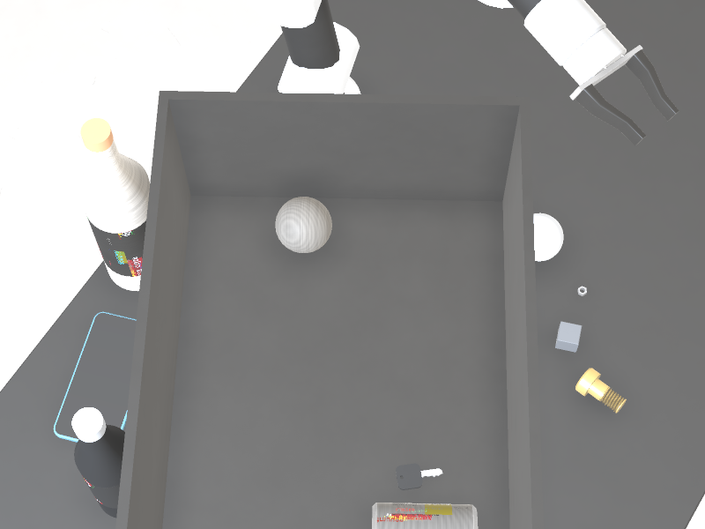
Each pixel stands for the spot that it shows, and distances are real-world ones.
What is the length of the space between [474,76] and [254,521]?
2.078 feet

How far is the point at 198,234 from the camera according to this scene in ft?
5.625

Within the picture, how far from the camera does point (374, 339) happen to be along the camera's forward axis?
1.653m

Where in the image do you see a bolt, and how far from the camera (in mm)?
(599,390), 1600 mm

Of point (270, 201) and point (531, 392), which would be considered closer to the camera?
point (531, 392)

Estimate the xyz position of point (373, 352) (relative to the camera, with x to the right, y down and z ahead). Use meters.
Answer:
(0.024, 0.101, 1.646)

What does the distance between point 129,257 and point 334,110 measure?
0.936ft

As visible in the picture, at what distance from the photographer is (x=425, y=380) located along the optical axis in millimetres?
1631

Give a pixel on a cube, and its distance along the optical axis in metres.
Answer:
[568,337], 1.629 metres

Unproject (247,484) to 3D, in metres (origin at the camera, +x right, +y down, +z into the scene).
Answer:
(-0.116, 0.243, 1.579)

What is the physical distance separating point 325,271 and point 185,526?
0.343 metres

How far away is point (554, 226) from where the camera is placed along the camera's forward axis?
1.660 meters

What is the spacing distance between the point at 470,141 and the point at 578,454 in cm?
37.0

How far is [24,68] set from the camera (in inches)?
102.12

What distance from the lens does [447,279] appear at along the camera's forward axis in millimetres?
1685

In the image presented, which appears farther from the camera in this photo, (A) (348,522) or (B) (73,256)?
(B) (73,256)

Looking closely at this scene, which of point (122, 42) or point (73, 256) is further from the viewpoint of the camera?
point (122, 42)

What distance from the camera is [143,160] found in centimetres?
250.7

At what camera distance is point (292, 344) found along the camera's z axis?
5.419 feet
